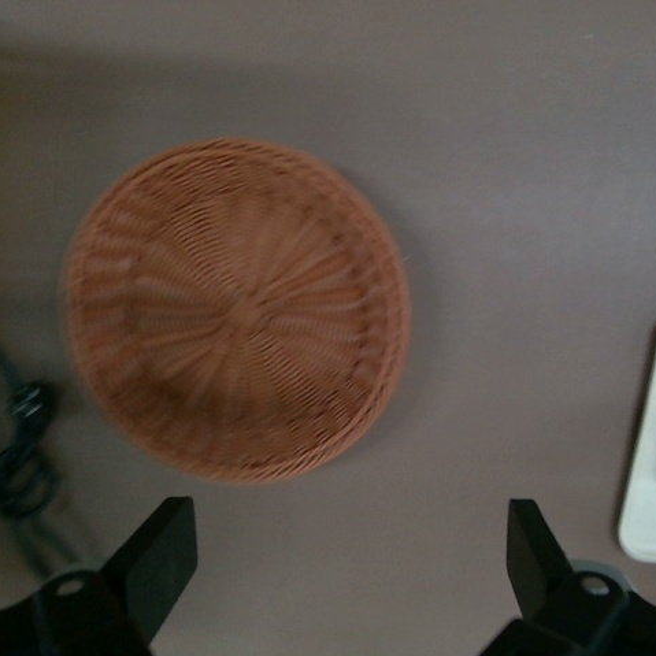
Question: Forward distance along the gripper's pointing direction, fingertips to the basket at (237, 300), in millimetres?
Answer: roughly 333 mm

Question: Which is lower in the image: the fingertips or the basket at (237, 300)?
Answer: the fingertips

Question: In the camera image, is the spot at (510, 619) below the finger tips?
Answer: yes

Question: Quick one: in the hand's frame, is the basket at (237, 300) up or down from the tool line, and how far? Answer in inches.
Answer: up by 1.2 in

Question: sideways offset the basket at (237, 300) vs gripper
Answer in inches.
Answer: left by 5.1 in

